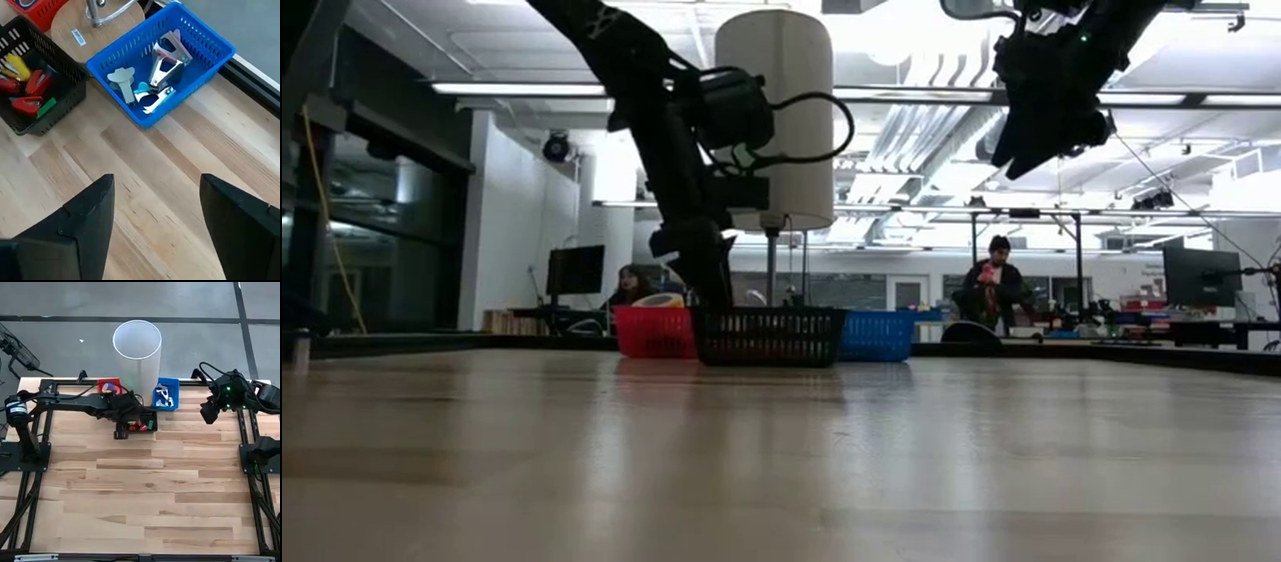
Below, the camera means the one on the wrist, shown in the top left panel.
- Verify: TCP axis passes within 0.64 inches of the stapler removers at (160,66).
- No
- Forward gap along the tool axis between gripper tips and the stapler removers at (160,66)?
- Estimated 26.4 centimetres.
